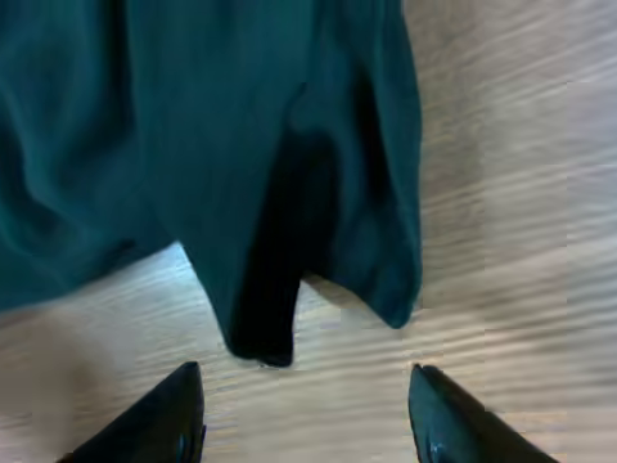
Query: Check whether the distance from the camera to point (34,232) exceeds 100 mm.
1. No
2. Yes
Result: 2
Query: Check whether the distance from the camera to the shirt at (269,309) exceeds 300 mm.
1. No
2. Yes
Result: 1
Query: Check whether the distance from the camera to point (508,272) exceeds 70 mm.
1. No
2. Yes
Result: 2
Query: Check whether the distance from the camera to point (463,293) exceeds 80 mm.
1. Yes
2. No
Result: 1
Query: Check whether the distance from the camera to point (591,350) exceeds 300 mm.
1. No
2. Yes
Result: 1
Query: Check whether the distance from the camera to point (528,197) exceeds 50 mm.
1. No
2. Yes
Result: 2
